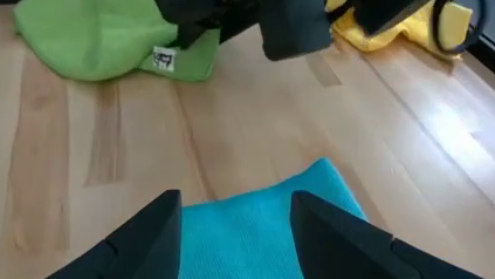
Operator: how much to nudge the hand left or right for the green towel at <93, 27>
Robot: 5.0 inches to the left.
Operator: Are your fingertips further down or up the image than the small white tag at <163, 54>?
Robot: Down.
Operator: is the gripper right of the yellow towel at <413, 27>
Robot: No.
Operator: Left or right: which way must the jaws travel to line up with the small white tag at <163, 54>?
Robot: Left.
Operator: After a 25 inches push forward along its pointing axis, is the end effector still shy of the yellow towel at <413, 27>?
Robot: No.
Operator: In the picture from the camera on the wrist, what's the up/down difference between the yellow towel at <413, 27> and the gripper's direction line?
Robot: 1.1 inches up.
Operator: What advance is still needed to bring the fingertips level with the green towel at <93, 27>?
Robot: Roughly 11.7 inches.
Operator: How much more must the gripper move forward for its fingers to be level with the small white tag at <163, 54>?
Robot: Roughly 10.7 inches.
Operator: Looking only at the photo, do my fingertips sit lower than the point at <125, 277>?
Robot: No.
